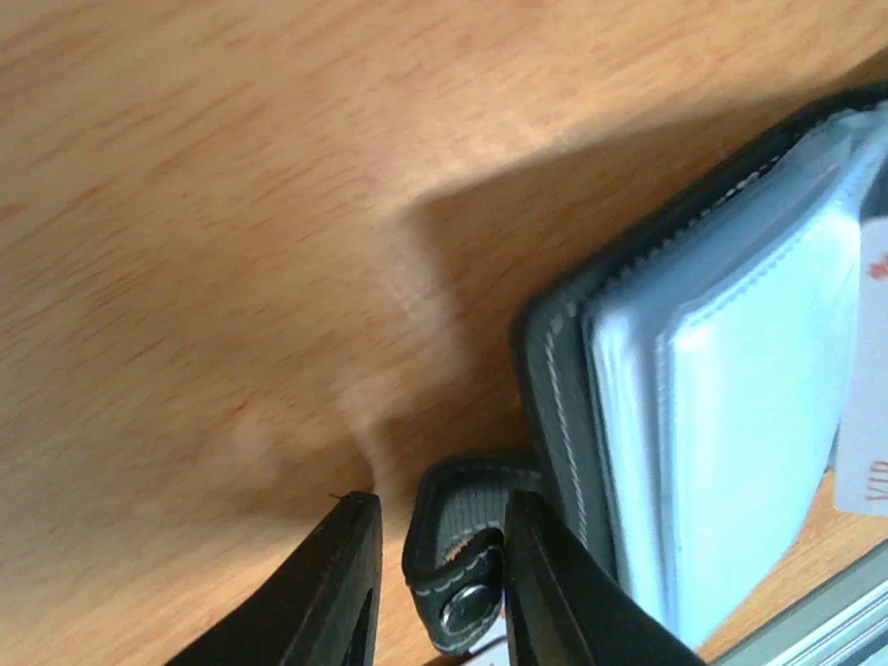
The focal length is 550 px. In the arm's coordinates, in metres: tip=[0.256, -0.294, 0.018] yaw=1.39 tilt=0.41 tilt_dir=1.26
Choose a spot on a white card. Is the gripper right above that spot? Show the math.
White card: at (862, 457)
Spot straight below the gripper: (443, 521)
Offset right in the picture ≈ 0.096 m
Offset up in the picture ≈ -0.007 m (measured parallel to the ground, though from here the point appears above the landing spot)
Picture right, in the arm's axes = (cos(yaw), sin(yaw)) = (cos(1.39), sin(1.39)) = (0.180, 0.984)
Picture up, in the arm's axes = (-sin(yaw), cos(yaw)) = (-0.984, 0.180)
Move = offset right × picture right + offset up × picture up = 0.096 × (0.180, 0.984) + (-0.007) × (-0.984, 0.180) = (0.024, 0.093) m
Target = tip + move = (0.256, -0.294) + (0.024, 0.093) = (0.280, -0.201) m
Distance to move = √(0.024² + 0.093²) = 0.096 m
Lined up (within 0.02 m)? 0.096 ≥ 0.02, so no
